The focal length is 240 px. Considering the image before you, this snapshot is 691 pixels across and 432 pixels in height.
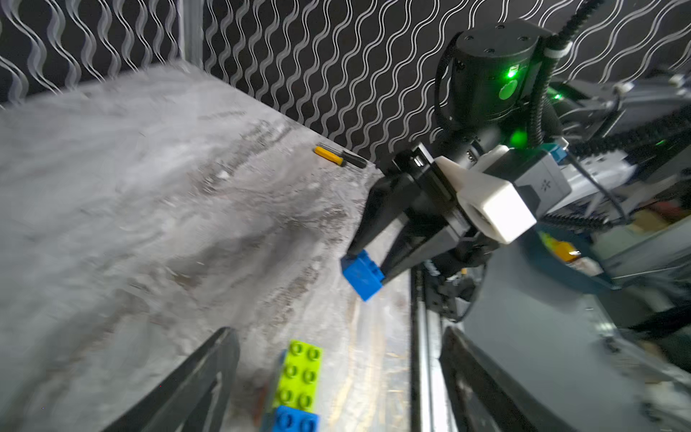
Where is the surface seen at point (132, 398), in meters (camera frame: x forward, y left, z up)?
(0.231, 0.199, -0.175)

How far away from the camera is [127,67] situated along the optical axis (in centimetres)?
53.8

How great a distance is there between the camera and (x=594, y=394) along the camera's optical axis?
456 mm

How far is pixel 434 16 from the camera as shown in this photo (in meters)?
0.511

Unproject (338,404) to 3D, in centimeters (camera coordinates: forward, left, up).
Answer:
(29.2, 0.3, -22.7)

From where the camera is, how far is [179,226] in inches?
14.13

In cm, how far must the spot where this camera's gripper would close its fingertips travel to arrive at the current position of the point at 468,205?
13.2

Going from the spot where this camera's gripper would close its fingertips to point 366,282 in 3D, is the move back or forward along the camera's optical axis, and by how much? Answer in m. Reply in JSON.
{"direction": "forward", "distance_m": 0.115}

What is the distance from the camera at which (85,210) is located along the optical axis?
32.3 centimetres

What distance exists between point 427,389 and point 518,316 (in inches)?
12.04

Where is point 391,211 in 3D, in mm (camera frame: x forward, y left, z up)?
(214, -45, -6)

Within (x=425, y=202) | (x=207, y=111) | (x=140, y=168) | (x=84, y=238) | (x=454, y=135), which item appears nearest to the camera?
(x=425, y=202)

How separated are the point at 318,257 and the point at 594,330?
0.707 metres

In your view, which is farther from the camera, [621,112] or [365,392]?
[365,392]

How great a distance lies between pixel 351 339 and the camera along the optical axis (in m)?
0.349

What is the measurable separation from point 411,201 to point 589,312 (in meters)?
0.764

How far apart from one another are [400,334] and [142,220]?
417 millimetres

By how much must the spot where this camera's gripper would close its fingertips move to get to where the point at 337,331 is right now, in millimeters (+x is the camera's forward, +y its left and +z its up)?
(254, 5, -121)

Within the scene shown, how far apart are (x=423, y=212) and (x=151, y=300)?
32.3cm

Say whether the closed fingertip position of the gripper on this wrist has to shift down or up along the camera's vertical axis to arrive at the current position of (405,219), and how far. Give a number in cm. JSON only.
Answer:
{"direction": "up", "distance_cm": 3.6}

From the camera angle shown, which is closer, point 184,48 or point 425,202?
point 425,202

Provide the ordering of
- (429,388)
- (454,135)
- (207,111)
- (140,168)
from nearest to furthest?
(454,135) < (429,388) < (140,168) < (207,111)

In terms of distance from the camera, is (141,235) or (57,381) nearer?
(57,381)

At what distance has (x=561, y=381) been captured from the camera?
44.5 centimetres

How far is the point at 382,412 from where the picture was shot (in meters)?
0.305

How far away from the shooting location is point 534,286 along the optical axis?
1.995ft

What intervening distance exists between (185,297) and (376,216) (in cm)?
26.3
